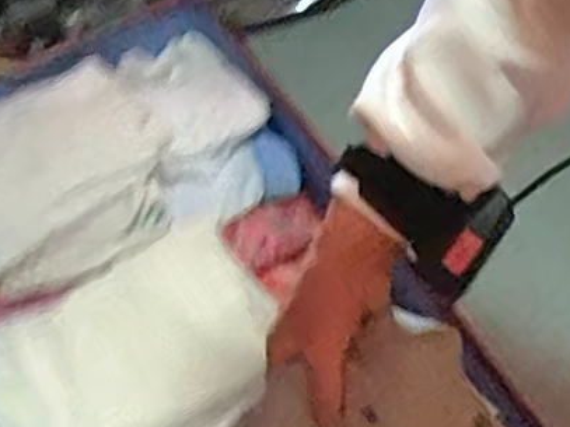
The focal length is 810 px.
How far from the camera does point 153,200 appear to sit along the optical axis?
850mm

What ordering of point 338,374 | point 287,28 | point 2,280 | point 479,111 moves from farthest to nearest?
1. point 287,28
2. point 2,280
3. point 338,374
4. point 479,111

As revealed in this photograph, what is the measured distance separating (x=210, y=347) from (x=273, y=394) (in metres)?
0.306

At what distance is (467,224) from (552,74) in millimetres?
94

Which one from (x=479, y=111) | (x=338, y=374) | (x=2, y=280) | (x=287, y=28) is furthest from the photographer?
(x=287, y=28)

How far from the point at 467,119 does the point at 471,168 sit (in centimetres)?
3.0

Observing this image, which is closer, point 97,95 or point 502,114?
point 502,114

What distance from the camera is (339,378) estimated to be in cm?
49.5

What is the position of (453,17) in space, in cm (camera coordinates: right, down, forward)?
(8.9, -10.4, 44.0)

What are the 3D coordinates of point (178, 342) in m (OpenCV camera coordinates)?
(-0.107, 0.129, 0.810)

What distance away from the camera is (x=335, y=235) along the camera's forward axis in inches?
19.10

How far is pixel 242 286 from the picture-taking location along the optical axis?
85.7 cm

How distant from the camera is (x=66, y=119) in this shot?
0.873m

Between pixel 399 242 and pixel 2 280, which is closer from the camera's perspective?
pixel 399 242

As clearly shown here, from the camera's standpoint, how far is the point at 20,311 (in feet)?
2.676

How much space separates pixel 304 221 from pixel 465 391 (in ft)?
1.466

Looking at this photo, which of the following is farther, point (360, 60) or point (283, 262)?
point (360, 60)

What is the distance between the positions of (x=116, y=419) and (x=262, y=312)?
0.611ft

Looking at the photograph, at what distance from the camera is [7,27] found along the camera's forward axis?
170.8 cm

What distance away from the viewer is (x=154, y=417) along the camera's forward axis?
0.765 m

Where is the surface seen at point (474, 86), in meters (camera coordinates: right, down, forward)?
(0.101, -0.068, 0.440)

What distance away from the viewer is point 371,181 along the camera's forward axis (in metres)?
0.477

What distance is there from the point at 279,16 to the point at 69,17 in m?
0.455
